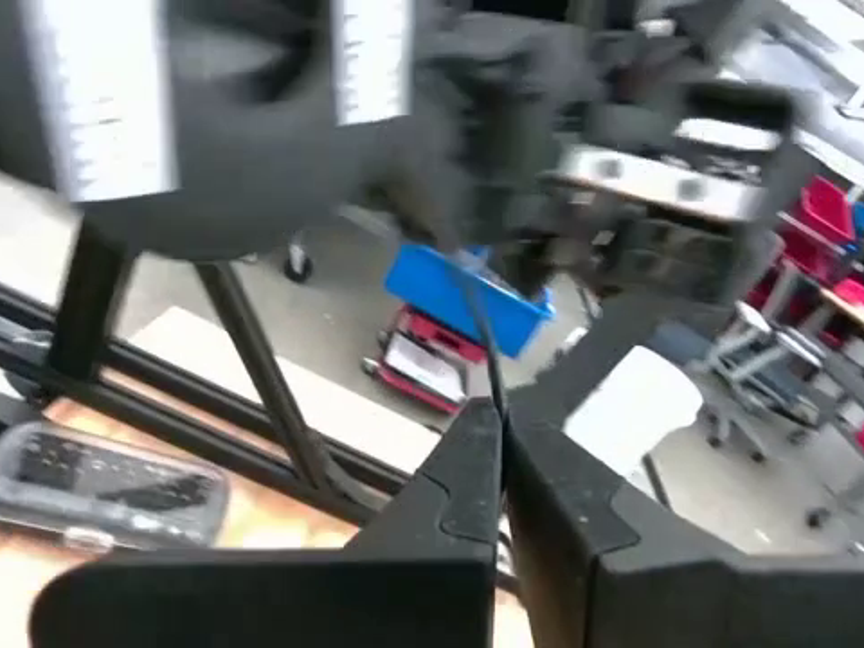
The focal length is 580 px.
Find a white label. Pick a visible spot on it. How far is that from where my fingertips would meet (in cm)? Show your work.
Where the fingertips would meet: pixel (504, 426), depth ≈ 10.9 cm
White label: pixel (94, 38), depth ≈ 5.3 cm
Forward = object depth - fingertip depth = 5.3 - 10.9 = -5.6 cm
Right of the fingertips ≈ -4.3 cm
Down from the fingertips ≈ -4.5 cm
Straight-line distance = sqrt(forward^2 + right^2 + down^2) = sqrt((-5.6)^2 + (-4.3)^2 + (-4.5)^2) = 8.4 cm
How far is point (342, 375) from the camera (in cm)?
204.1
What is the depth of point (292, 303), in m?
2.269
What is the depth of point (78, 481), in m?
0.392
